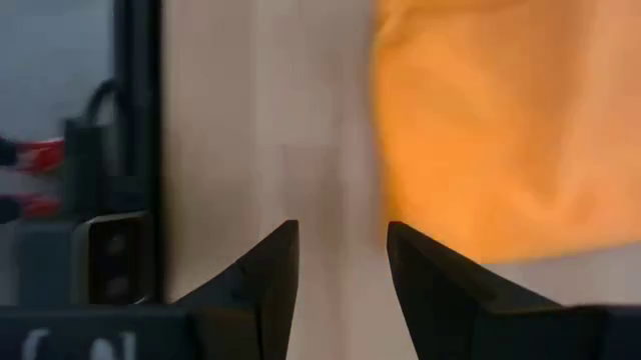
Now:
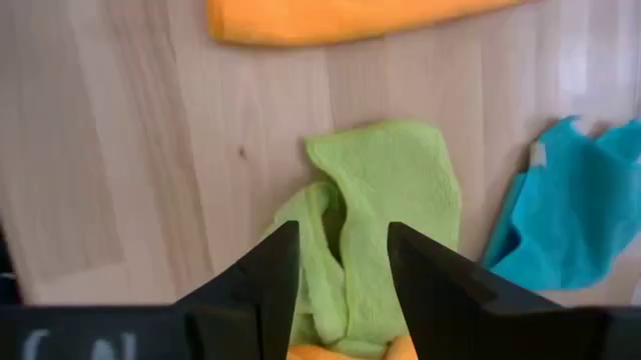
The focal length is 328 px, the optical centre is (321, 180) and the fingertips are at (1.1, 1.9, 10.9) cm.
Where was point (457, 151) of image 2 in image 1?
out of view
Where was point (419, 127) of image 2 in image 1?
out of view
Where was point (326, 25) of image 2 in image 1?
[526, 247]
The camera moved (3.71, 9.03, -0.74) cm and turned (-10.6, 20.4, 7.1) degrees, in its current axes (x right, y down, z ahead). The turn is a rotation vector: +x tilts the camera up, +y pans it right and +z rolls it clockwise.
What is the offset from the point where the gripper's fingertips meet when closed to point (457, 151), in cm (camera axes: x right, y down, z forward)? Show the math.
In image 1: out of view, so can't triangulate
Estimated depth: about 27.1 cm
Right of the camera = (x - centre x) * depth / focal length = (457 - 321) * 27.1 / 328 = 11.2 cm
Down from the camera = (y - centre y) * depth / focal length = (151 - 180) * 27.1 / 328 = -2.4 cm
From the fingertips = (right, down, depth) - fingertips = (11.2, -2.4, 27.1) - (1.1, 1.9, 10.9) = (10.1, -4.3, 16.2) cm
Is that point where the fingertips would close? no
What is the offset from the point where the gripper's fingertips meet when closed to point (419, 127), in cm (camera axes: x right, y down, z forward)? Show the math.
In image 1: out of view, so can't triangulate
Estimated depth: about 23.2 cm
Right of the camera = (x - centre x) * depth / focal length = (419 - 321) * 23.2 / 328 = 6.9 cm
Down from the camera = (y - centre y) * depth / focal length = (127 - 180) * 23.2 / 328 = -3.7 cm
From the fingertips = (right, down, depth) - fingertips = (6.9, -3.7, 23.2) - (1.1, 1.9, 10.9) = (5.8, -5.6, 12.3) cm
Is that point where the fingertips would close? no
